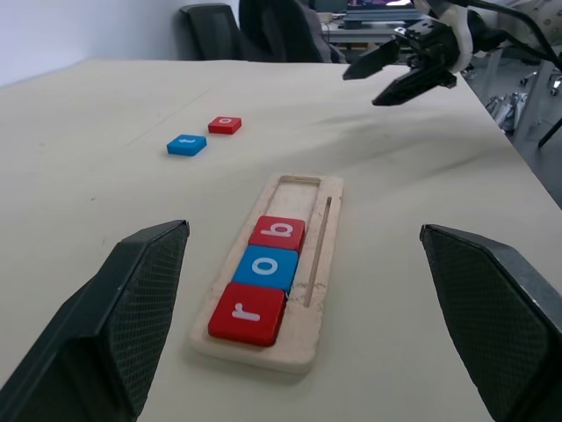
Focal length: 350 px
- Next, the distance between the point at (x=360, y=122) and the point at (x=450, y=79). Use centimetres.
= 10.7
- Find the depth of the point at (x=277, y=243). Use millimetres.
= 218
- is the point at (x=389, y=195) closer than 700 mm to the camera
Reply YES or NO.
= YES
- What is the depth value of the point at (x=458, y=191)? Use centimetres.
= 29.3
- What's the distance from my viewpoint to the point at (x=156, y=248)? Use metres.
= 0.077
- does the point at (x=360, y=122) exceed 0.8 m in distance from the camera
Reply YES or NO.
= NO
